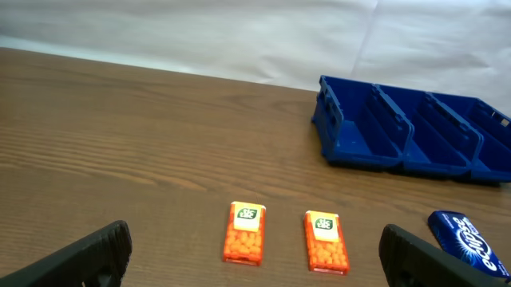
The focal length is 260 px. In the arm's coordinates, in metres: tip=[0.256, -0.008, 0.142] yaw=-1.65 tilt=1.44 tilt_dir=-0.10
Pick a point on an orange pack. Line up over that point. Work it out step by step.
Orange pack: at (329, 261)
Spot straight below the gripper: below the picture
Error right in the picture ≈ 0.091 m
Error up in the picture ≈ 0.083 m
Picture right, in the arm's axes = (cos(yaw), sin(yaw)) = (cos(-1.65), sin(-1.65)) = (-0.079, -0.997)
Picture up, in the arm's axes = (-sin(yaw), cos(yaw)) = (0.997, -0.079)
Move = error right × picture right + error up × picture up = 0.091 × (-0.079, -0.997) + 0.083 × (0.997, -0.079) = (0.076, -0.097) m
Target = tip + move = (0.256, -0.008) + (0.076, -0.097) = (0.332, -0.105) m
Distance to move = √(0.076² + (-0.097)²) = 0.123 m
Lined up before the move (within 0.02 m)? 0.123 ≥ 0.02, so no
